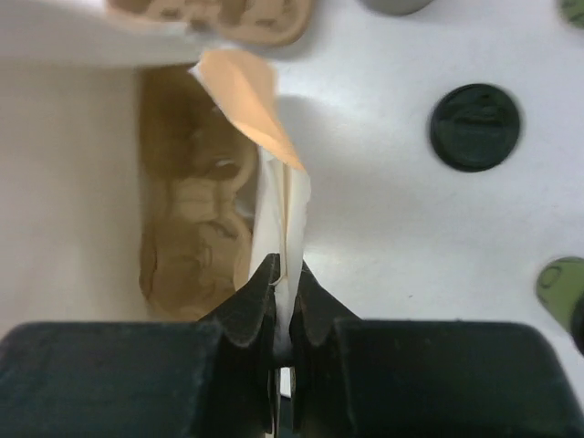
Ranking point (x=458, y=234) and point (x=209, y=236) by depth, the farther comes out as point (x=458, y=234).
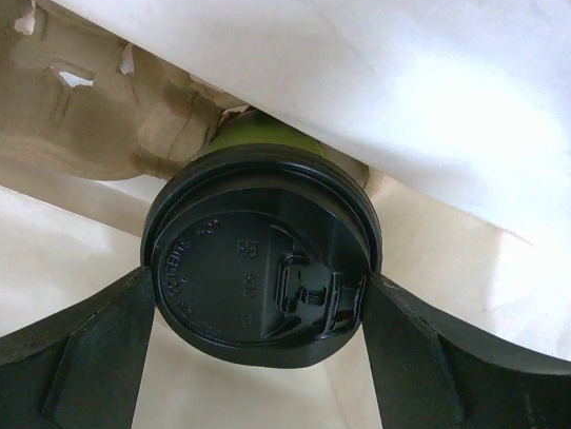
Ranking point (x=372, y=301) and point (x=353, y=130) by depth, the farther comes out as point (x=353, y=130).
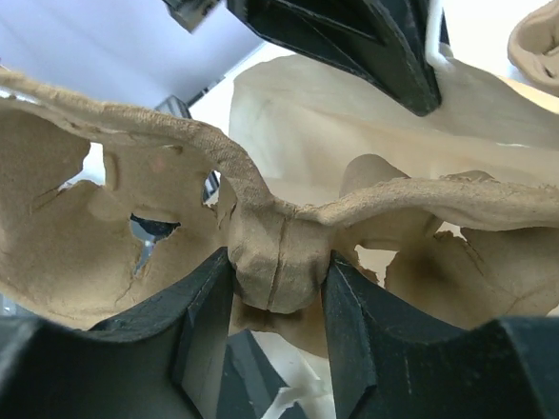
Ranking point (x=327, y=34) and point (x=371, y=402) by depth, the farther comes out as point (x=327, y=34).
